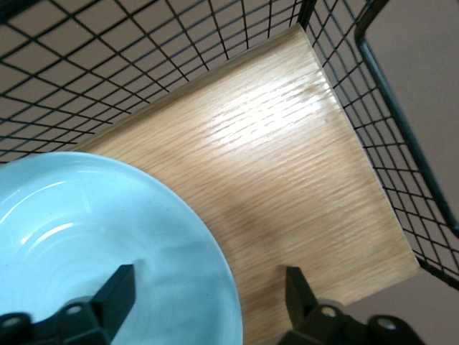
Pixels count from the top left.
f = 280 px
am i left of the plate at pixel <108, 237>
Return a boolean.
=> False
